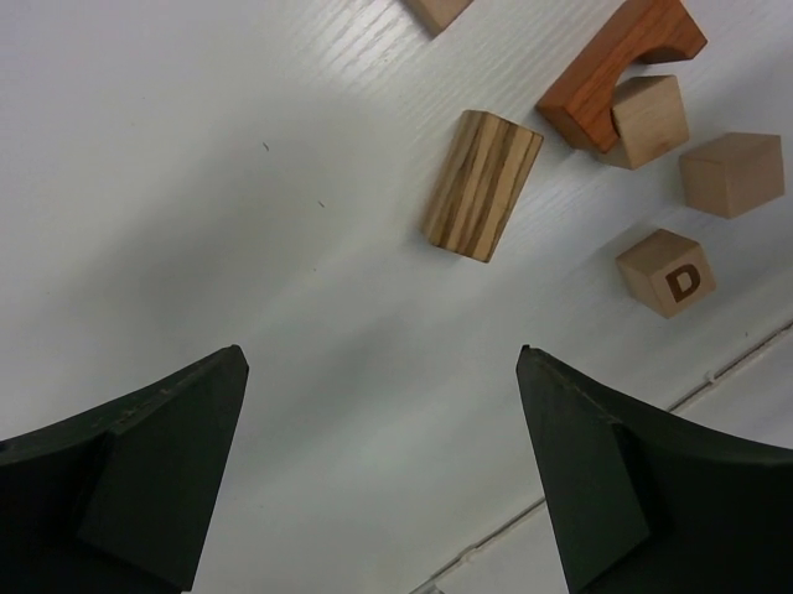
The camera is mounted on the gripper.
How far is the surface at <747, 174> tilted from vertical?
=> About 90°
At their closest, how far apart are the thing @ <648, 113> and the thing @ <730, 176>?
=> About 2.2 centimetres
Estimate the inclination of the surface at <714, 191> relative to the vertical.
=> About 2°
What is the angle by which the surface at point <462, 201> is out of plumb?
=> About 89°
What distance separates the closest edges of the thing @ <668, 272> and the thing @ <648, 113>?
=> About 4.8 centimetres
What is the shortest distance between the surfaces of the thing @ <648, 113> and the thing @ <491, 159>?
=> About 3.1 centimetres
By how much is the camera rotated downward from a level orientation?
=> About 67°
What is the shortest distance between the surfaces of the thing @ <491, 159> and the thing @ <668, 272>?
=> About 7.8 centimetres
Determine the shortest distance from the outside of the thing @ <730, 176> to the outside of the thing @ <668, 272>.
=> About 1.5 centimetres
